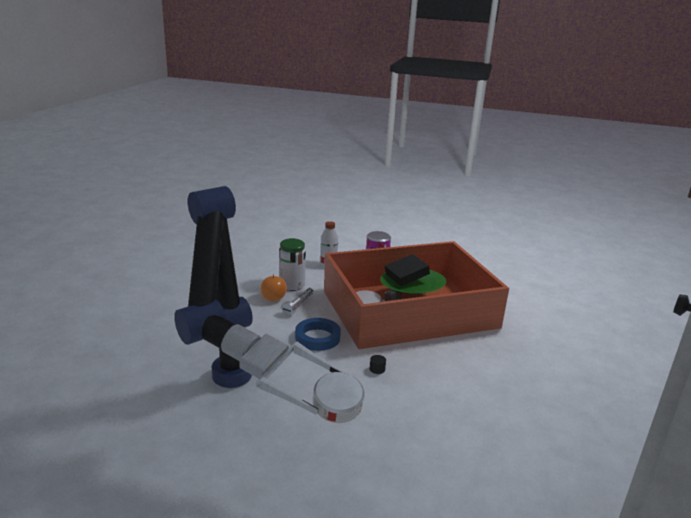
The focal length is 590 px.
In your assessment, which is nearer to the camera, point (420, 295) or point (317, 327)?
point (317, 327)

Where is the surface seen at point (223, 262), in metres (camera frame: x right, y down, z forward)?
(-0.247, 0.008, 1.197)

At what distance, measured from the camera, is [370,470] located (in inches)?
42.85

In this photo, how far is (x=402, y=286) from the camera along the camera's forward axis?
62.88 inches

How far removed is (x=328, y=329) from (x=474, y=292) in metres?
0.377

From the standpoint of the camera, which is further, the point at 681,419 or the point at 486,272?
the point at 486,272

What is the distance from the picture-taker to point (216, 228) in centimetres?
115.1

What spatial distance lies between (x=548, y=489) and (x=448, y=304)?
514 millimetres

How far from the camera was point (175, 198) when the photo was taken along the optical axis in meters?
2.303

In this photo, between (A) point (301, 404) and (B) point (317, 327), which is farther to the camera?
(B) point (317, 327)

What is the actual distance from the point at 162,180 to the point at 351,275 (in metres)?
1.179

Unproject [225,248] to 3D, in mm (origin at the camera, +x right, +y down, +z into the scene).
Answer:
(-241, -22, 1196)

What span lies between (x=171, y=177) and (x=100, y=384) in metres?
1.421

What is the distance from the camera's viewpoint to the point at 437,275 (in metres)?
1.655

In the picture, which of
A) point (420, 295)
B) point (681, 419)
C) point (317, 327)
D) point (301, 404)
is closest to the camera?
point (681, 419)

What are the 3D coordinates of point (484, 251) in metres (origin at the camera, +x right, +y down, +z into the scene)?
(0.466, -0.025, 1.996)

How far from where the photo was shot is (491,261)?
1.931 m

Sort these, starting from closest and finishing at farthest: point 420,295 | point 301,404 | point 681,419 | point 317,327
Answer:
point 681,419
point 301,404
point 317,327
point 420,295

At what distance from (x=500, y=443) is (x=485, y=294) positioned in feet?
1.395

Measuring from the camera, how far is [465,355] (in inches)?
56.66

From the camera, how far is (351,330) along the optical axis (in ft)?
4.834

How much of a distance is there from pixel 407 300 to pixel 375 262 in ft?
0.951

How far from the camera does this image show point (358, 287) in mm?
1715
